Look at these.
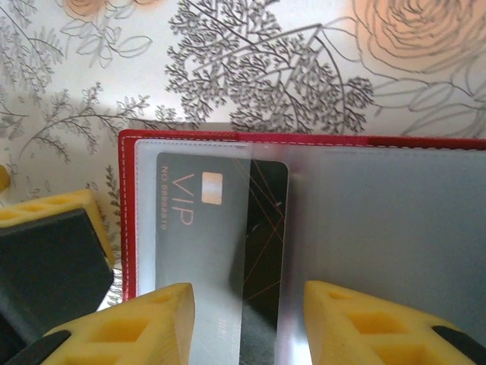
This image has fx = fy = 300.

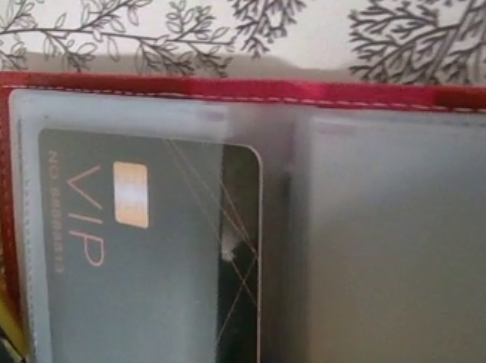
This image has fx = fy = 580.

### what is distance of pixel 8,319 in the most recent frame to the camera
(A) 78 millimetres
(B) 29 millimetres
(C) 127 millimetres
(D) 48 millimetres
(C) 127 millimetres

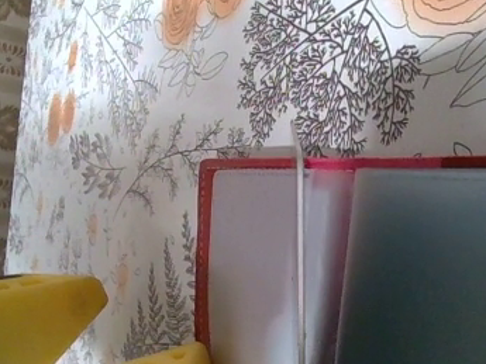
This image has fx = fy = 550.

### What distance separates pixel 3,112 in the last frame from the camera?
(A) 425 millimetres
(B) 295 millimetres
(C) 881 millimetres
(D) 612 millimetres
(D) 612 millimetres

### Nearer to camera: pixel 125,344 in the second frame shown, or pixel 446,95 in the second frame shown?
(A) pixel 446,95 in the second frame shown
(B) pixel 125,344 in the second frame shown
(A) pixel 446,95 in the second frame shown

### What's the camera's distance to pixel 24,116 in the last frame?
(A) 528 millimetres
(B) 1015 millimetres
(A) 528 millimetres

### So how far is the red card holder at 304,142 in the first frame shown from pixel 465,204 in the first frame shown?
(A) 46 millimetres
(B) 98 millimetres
(A) 46 millimetres

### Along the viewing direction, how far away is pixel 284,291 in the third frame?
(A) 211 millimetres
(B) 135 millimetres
(B) 135 millimetres

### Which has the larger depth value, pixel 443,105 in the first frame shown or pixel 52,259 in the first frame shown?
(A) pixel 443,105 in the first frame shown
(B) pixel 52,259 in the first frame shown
(B) pixel 52,259 in the first frame shown

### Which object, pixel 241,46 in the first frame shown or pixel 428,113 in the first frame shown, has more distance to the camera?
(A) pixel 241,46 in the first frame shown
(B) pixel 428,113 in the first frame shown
(A) pixel 241,46 in the first frame shown

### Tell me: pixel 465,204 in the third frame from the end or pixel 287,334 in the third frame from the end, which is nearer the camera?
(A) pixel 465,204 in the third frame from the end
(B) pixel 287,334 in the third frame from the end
(A) pixel 465,204 in the third frame from the end

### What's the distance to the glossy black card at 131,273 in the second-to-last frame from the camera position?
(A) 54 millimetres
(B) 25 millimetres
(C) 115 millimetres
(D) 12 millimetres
(C) 115 millimetres

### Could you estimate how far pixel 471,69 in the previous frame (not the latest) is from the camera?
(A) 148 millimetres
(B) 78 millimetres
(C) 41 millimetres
(B) 78 millimetres

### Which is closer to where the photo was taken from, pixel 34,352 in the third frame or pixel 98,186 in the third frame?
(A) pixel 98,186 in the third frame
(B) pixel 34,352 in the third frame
(B) pixel 34,352 in the third frame

